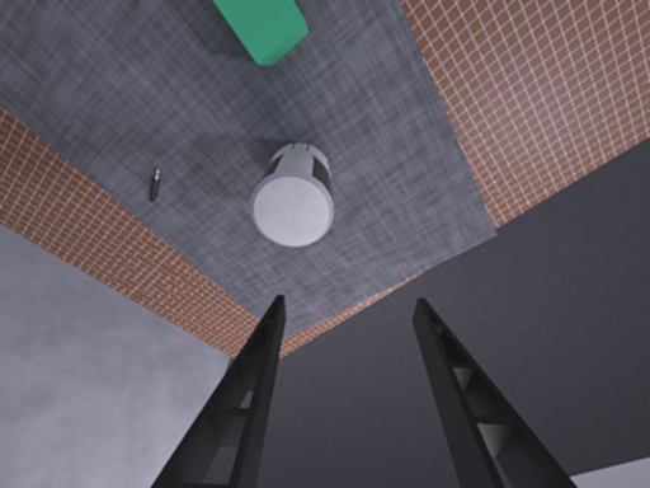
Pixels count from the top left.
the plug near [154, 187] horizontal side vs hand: Left.
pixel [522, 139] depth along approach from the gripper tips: 23.9cm.
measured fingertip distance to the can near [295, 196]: 12.5cm.
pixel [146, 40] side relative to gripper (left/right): Left.
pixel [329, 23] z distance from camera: 25.6cm.
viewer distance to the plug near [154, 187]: 33.3cm.
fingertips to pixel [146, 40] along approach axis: 22.2cm.
